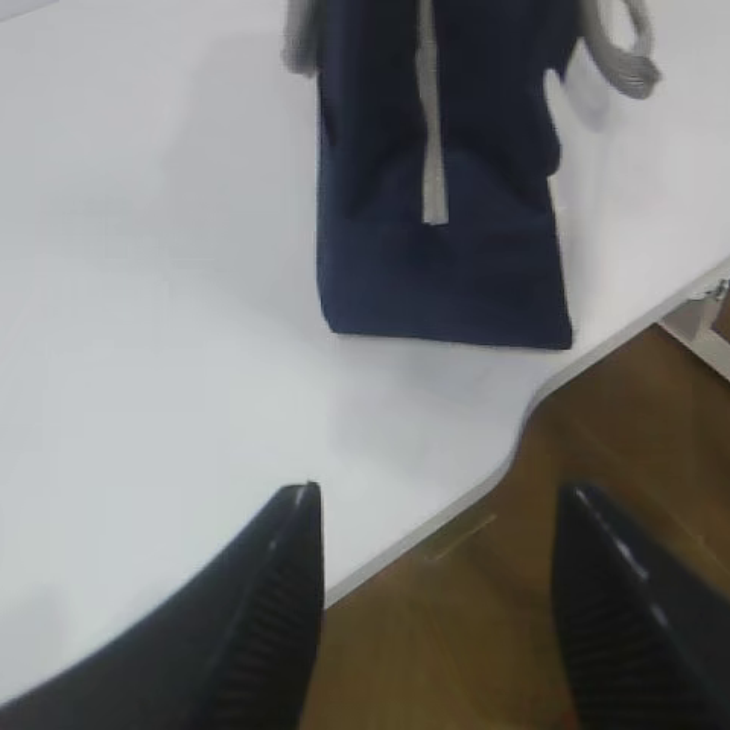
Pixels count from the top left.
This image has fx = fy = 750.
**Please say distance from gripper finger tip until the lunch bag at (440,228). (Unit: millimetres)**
~243 millimetres

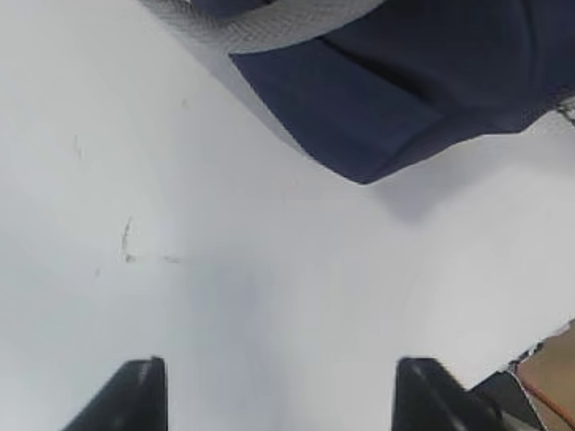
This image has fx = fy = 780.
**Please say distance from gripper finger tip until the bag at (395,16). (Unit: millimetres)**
~138 millimetres

